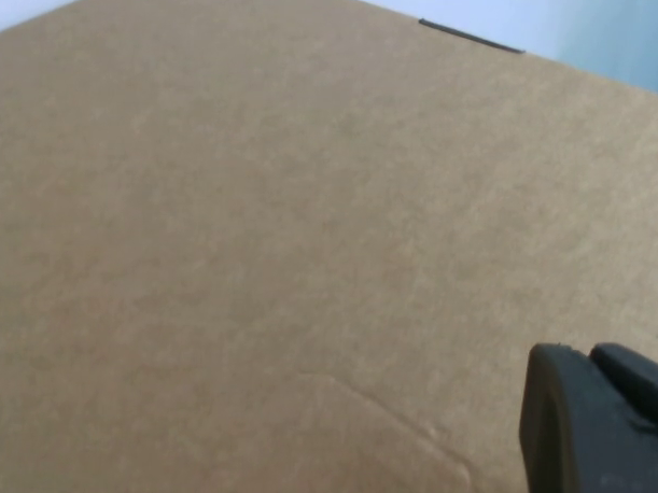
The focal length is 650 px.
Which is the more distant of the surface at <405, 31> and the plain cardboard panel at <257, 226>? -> I'd go with the surface at <405, 31>.
